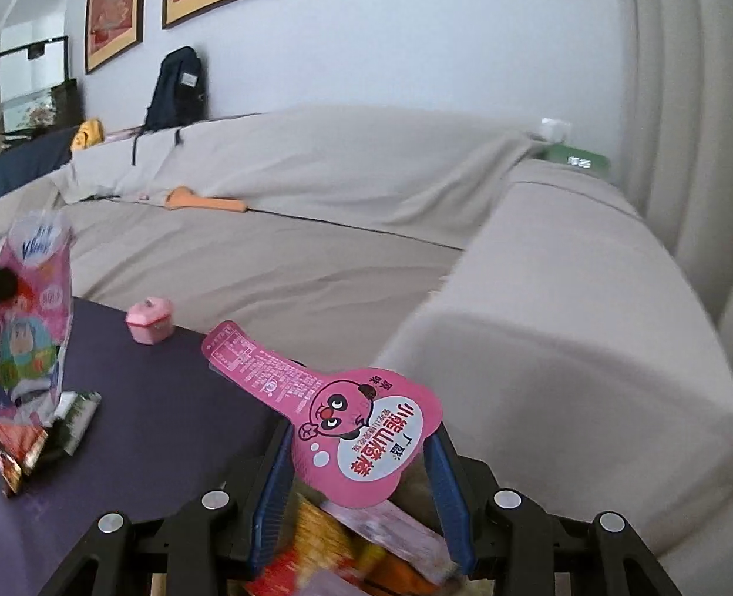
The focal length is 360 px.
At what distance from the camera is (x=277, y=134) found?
0.93 m

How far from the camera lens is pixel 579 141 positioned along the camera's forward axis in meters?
0.80

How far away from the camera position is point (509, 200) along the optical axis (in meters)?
0.44

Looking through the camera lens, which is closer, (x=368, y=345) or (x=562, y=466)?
(x=562, y=466)

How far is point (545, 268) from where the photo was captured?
0.26m

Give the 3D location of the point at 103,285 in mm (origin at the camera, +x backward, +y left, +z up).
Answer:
(-629, 559, 45)

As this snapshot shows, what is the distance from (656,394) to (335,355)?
0.37 metres

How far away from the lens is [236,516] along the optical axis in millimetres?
69

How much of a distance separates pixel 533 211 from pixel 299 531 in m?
0.41

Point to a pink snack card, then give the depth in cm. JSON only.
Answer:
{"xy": [359, 434], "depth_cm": 10.8}

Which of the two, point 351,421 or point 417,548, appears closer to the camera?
point 351,421

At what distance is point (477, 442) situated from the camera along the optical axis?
244 mm

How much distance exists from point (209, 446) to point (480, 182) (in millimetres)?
710

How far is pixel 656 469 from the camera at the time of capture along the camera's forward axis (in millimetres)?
179

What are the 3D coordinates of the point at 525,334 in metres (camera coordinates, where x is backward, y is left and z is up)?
(-0.204, -0.096, -0.020)

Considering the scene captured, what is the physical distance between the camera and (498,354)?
8.43 inches

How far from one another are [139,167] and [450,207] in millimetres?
1242

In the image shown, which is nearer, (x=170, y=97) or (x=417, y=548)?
(x=417, y=548)
